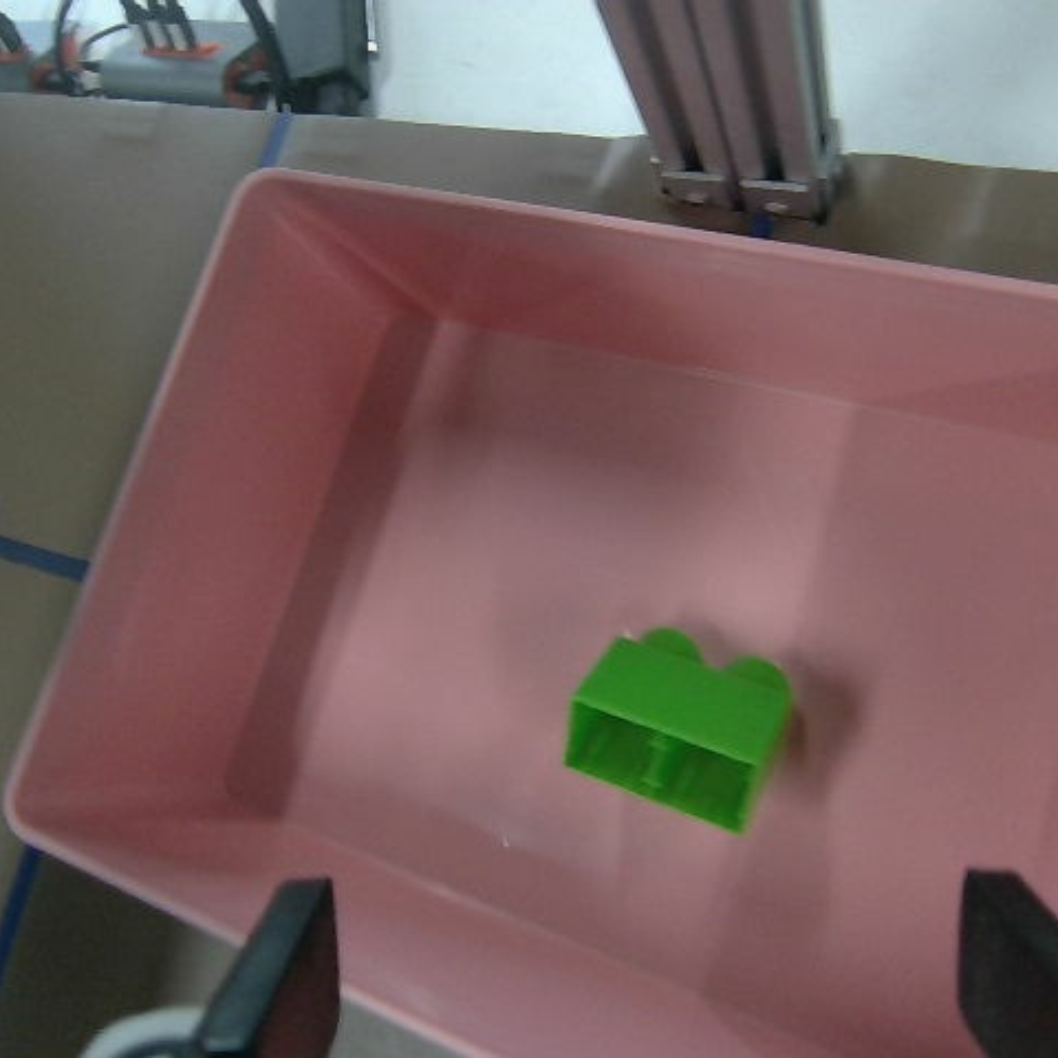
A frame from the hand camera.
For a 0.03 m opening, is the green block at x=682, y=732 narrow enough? no
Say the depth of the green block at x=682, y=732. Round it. roughly 0.33 m
